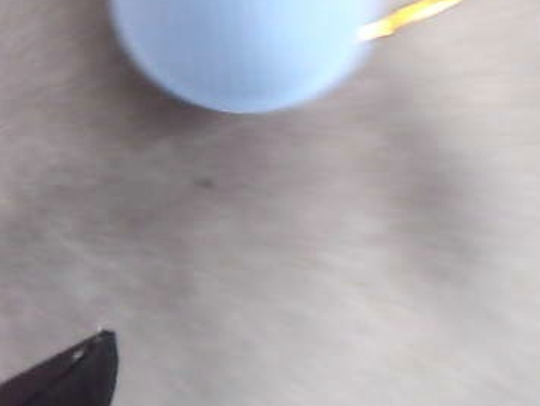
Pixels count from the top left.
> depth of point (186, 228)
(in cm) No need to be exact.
26 centimeters
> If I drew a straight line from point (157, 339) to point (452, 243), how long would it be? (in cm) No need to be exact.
12 centimeters
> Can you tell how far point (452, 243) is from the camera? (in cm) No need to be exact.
26 centimeters
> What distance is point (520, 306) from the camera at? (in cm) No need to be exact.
26 centimeters
